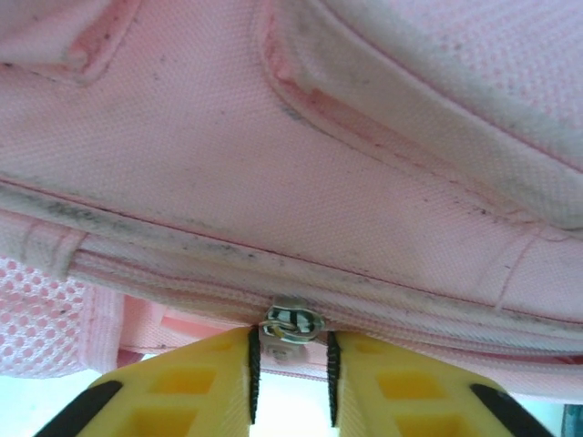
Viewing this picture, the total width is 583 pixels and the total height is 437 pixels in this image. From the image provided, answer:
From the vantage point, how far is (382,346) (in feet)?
0.26

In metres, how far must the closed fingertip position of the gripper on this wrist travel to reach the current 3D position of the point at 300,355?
0.003

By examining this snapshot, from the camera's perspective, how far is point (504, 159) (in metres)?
0.06

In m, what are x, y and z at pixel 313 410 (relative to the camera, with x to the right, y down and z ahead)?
(0.011, 0.088, 0.163)

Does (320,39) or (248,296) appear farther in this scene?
(248,296)

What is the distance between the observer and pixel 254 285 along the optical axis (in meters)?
0.08

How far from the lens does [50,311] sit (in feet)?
0.29

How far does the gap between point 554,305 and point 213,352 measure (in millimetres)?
80

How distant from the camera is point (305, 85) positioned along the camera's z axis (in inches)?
2.43

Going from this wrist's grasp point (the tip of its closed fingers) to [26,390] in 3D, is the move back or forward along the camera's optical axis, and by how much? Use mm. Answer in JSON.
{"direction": "forward", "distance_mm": 50}

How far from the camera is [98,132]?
0.06m

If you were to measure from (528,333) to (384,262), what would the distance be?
0.04 meters

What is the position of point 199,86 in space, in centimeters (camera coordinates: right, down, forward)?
(-1.6, -2.4, 6.3)

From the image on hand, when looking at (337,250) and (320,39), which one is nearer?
(320,39)

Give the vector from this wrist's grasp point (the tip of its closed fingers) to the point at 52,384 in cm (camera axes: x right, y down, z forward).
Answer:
(-9.9, 3.4, 5.1)

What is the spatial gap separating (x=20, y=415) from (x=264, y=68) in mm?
168

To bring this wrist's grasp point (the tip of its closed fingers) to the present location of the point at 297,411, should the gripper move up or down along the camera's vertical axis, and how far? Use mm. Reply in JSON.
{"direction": "down", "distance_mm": 55}

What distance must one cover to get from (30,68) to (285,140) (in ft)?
0.15

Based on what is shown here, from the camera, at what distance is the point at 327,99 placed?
64 mm

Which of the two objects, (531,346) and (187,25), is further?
(531,346)

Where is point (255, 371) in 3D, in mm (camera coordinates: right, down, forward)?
(-9, 39, 92)

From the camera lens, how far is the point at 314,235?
0.243 ft

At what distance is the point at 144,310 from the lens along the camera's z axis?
9.3 centimetres

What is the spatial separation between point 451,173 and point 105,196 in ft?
0.22

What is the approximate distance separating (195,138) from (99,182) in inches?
0.77
